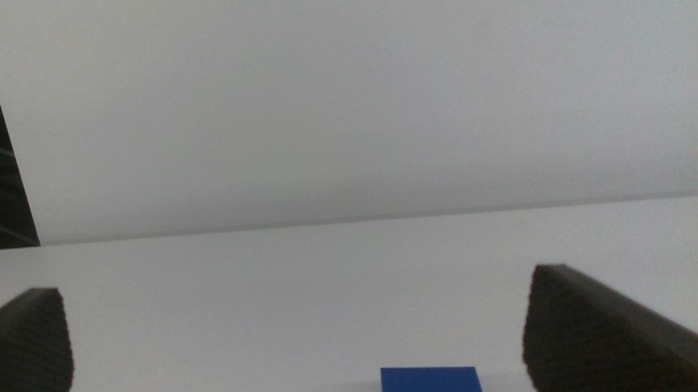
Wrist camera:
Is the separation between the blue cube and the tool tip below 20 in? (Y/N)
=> Y
